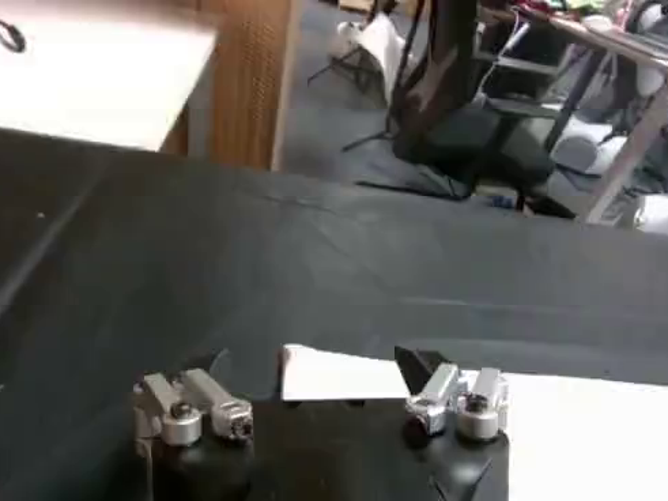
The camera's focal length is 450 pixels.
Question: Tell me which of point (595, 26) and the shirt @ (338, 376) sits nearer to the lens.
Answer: shirt @ (338, 376)

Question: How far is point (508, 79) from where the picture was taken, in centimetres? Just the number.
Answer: 351.3

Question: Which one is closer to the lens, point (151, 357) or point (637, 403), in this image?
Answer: point (151, 357)

